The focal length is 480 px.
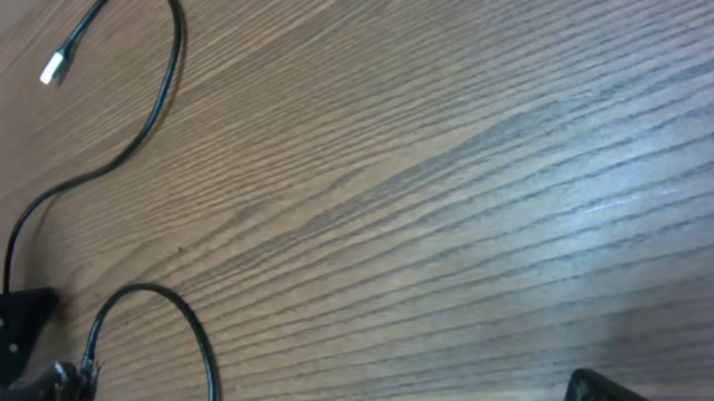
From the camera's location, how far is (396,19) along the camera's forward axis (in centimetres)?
25.9

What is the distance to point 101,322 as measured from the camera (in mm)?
353

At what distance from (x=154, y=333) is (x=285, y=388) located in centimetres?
11.6

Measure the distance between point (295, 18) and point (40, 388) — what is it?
10.18 inches

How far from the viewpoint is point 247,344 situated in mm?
285

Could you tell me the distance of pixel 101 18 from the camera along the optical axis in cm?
38.9

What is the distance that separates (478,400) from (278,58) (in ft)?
0.725

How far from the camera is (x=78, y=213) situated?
1.246ft

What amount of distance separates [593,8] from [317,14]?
0.480 feet

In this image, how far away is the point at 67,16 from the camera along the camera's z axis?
1.358 ft

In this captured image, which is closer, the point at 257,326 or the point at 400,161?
the point at 400,161

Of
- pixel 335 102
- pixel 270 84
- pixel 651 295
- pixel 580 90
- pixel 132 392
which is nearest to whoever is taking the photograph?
pixel 651 295

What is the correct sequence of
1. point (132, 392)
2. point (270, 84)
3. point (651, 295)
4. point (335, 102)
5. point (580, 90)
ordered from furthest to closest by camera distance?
point (132, 392) → point (270, 84) → point (335, 102) → point (580, 90) → point (651, 295)

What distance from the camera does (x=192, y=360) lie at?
1.001 feet

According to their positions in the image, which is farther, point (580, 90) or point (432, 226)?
point (432, 226)

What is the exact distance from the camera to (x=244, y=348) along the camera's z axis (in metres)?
0.286

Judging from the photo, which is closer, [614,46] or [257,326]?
[614,46]

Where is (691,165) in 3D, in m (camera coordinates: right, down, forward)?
(0.130, -0.013, 0.192)

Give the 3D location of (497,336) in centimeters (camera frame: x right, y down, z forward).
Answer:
(6.4, 6.2, 21.8)

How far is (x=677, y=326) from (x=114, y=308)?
0.347m

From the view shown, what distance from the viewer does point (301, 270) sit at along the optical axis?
272 millimetres

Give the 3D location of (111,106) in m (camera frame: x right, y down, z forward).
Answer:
(-0.195, -0.074, 0.372)

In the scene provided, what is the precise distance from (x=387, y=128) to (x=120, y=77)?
24.0 centimetres
